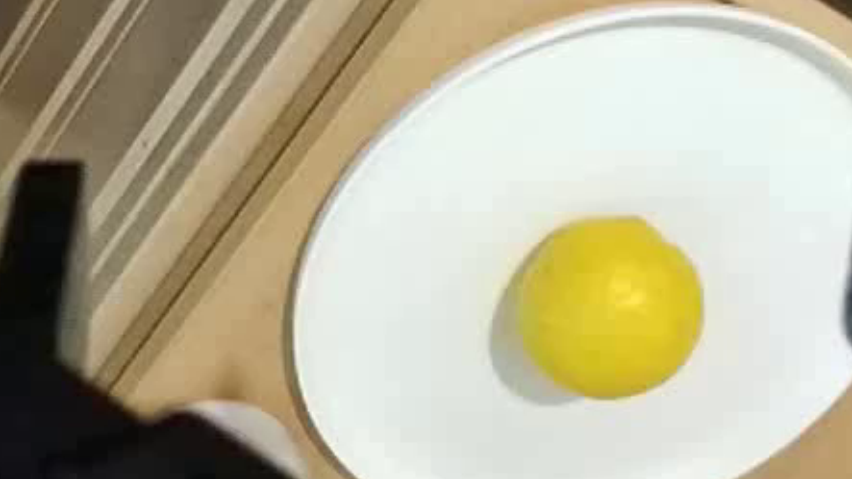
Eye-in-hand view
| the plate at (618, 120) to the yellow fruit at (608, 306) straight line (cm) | 7.5 |
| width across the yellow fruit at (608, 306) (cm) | 7.6 |
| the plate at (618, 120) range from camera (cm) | 55.3 |
